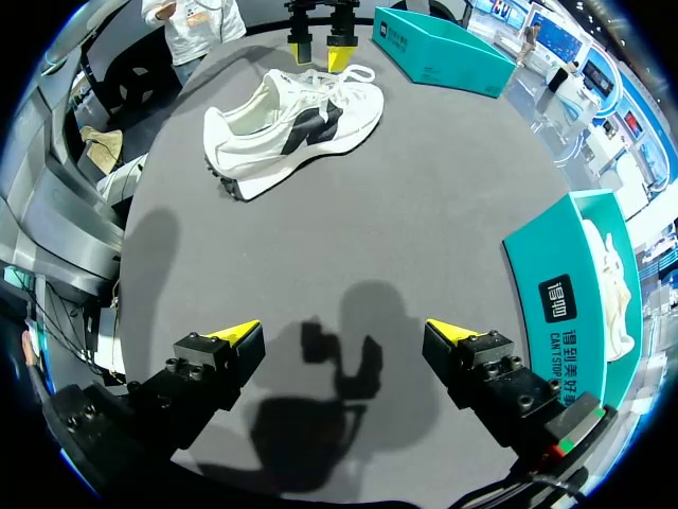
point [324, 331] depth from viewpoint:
0.23 m.
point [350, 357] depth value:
0.22 m.
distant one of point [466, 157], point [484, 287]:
Point [466, 157].
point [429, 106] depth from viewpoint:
0.38 m.
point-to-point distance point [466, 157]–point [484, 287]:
0.23 m.
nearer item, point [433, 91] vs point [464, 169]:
Point [464, 169].
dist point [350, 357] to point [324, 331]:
0.04 m.
